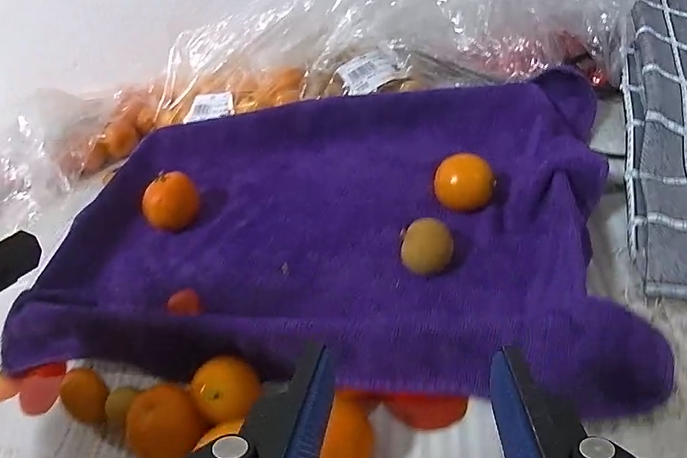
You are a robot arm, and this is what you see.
the dull yellow-green fruit @ (424, 242) compared to the purple towel @ (313, 189), nearer: the dull yellow-green fruit
the glossy orange fruit @ (463, 176) width (real): 1.4 in
the dull yellow-green fruit @ (424, 242) width estimate: 1.0 in
